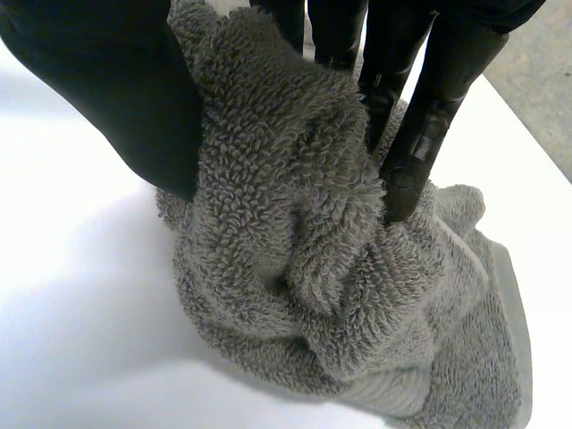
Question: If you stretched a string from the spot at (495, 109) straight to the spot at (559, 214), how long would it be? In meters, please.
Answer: 0.238 meters.

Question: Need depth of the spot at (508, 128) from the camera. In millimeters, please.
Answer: 636 millimeters.

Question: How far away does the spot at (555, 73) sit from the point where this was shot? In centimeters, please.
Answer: 64.7 centimeters.

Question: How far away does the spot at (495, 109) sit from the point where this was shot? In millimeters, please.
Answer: 660 millimeters.

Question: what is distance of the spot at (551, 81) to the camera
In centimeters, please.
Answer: 65.2 centimeters.

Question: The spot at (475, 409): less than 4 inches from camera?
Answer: No.

